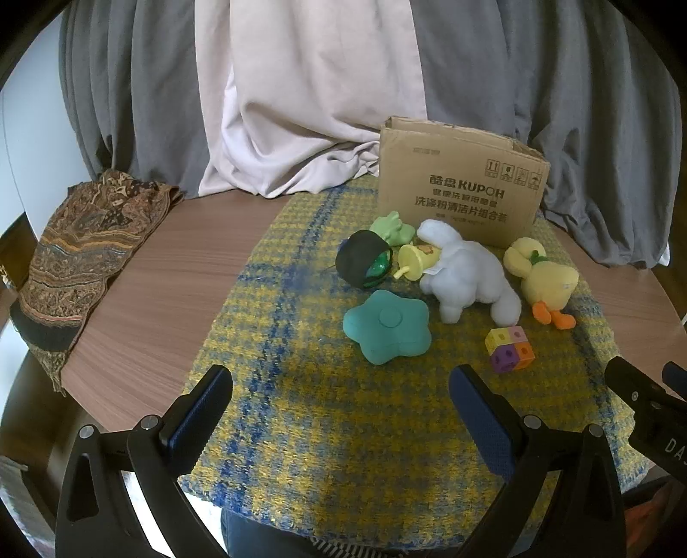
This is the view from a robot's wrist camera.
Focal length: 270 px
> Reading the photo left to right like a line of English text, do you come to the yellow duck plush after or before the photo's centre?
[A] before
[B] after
B
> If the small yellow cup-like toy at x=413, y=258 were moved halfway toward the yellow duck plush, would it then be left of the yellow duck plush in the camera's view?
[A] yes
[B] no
A
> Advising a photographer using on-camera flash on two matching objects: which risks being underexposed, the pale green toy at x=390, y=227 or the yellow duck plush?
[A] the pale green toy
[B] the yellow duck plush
A
